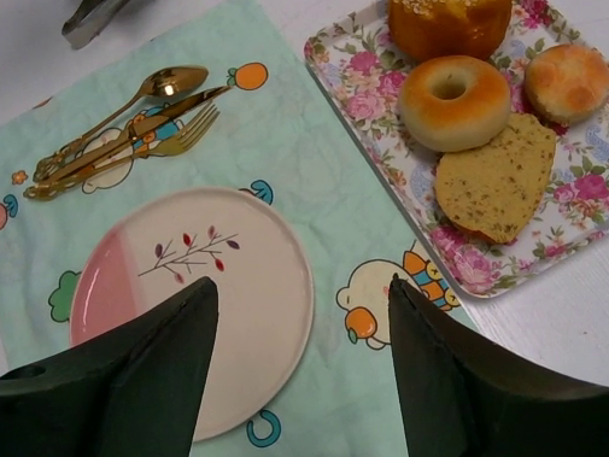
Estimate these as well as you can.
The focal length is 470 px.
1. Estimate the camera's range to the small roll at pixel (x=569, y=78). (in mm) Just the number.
361
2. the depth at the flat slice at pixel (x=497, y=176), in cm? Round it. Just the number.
36
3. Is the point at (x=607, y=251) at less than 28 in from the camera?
Yes.
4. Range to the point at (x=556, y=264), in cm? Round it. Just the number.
35
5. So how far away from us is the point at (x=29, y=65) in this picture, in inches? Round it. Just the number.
21
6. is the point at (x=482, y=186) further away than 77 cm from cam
No.
